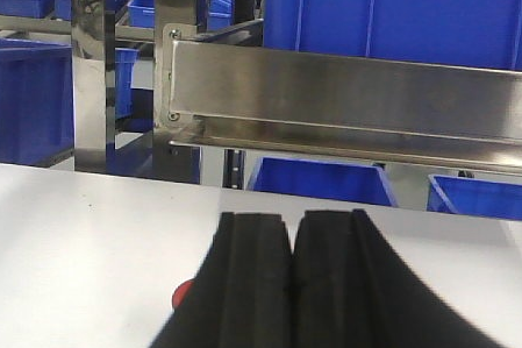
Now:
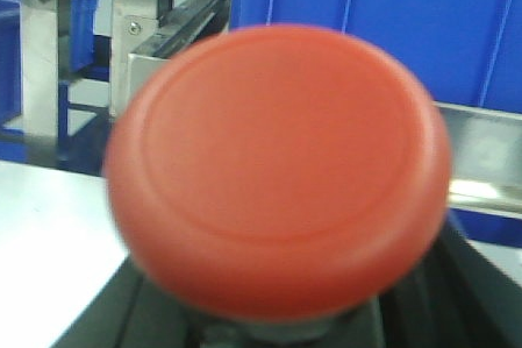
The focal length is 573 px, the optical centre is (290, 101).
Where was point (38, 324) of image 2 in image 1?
[98, 291]
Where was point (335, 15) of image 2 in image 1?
out of view
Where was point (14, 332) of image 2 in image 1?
[74, 298]
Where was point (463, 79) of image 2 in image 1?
[493, 44]
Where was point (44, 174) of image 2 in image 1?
[95, 177]
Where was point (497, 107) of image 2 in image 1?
out of view
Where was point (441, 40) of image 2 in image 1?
[468, 7]
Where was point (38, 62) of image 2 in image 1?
[88, 71]
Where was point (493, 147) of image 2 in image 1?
out of view
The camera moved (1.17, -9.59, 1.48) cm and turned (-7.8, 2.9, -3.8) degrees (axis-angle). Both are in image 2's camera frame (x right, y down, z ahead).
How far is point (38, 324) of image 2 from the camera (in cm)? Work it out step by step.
Same point in image 1: (98, 291)
Lens distortion: small
Without the rotation = (98, 291) rotated by (7.8, -2.9, 3.8) degrees = (63, 197)
Parallax in y = 197 - 324 = -127 px
Pixels from centre = 197 - 101 = 96 px
Depth = (focal length * move down - pixels from centre * move ahead) / parallax = (573 * (-9.59) - 96 * 1.48) / (-127) = (-5495.07 - 142.08) / (-127) = -5637.15 / (-127) = 44.4 cm
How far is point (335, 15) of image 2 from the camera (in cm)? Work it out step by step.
Same point in image 1: out of view, so can't triangulate
Depth: about 50.6 cm
